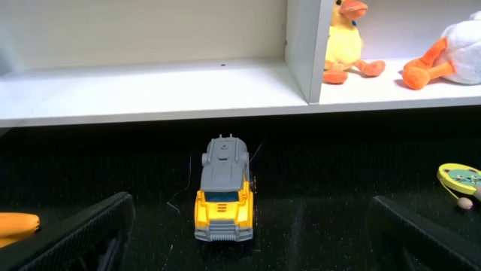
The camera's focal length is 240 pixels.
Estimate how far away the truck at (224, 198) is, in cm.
25.2
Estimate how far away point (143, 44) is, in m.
0.447
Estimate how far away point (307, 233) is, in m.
0.258
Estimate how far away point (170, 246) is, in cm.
25.2
